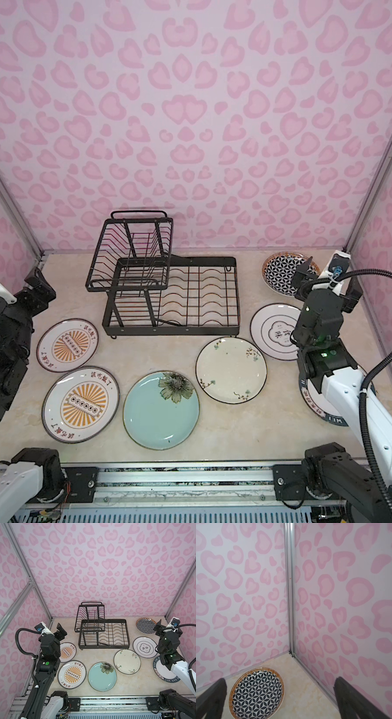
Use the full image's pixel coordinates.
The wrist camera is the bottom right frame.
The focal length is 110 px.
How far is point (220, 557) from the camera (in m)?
0.39
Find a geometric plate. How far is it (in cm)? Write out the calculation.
Pixel: (257, 691)
Opposite edges: (230, 693), (284, 693)
Apparent span = 284 − 230 = 54 px
Real span ≈ 20.1 cm
Distance = focal length × real span ÷ apparent span = 110 × 20.1 ÷ 54 = 40.9 cm
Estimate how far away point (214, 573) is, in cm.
39.7
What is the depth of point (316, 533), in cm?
35.7
